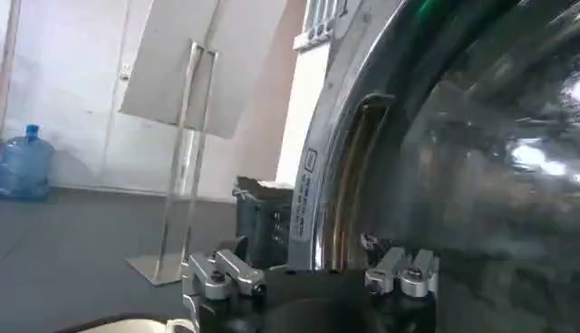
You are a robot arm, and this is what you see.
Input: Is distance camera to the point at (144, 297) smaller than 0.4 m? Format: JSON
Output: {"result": false}
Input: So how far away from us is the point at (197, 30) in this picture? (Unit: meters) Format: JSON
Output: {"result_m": 1.27}
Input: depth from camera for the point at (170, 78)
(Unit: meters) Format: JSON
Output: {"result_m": 1.27}
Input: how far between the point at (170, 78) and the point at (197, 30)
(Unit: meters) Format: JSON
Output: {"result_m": 0.23}
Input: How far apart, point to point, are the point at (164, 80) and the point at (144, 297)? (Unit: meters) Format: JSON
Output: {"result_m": 0.86}
